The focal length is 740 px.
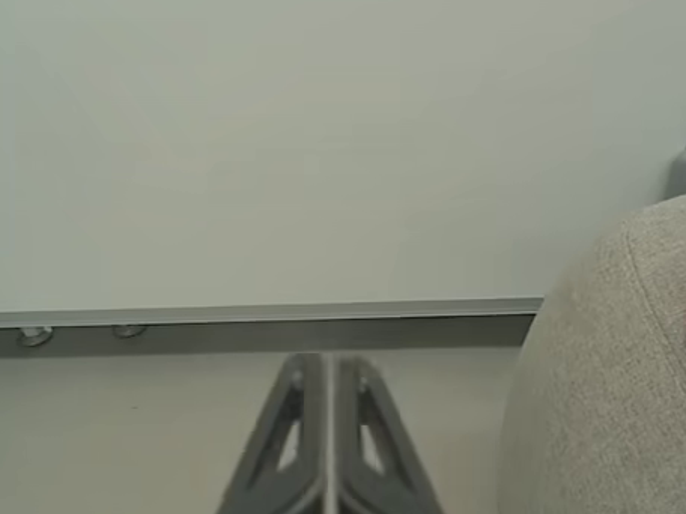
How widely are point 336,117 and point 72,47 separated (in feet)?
0.735

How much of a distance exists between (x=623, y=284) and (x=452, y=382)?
41.5 cm

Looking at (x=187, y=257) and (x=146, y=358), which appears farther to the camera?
(x=146, y=358)

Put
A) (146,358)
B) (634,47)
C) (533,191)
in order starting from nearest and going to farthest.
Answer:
(634,47) < (533,191) < (146,358)

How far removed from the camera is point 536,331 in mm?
427

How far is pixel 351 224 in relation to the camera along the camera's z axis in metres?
0.699

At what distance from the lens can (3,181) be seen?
66.9cm

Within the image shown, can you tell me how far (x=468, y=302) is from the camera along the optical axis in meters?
0.750

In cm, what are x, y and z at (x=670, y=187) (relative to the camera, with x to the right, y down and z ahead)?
(28.9, -6.1, 67.3)

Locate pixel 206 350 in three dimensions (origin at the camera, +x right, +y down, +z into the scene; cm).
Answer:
(-15.2, 10.6, 81.2)

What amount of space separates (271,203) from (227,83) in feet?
0.390

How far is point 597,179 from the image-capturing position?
676 mm

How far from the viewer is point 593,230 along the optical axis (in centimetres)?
70.5

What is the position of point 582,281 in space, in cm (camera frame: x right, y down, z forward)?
(12.4, 1.4, 39.0)

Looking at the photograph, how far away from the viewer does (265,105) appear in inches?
24.94

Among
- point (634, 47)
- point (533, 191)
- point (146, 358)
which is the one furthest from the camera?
point (146, 358)

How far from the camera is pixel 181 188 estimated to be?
67.7 cm

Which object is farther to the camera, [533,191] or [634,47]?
[533,191]

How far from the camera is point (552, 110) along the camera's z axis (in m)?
0.640

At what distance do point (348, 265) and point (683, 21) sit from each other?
1.135ft

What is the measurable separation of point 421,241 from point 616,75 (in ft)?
0.710

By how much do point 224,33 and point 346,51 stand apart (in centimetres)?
9.9
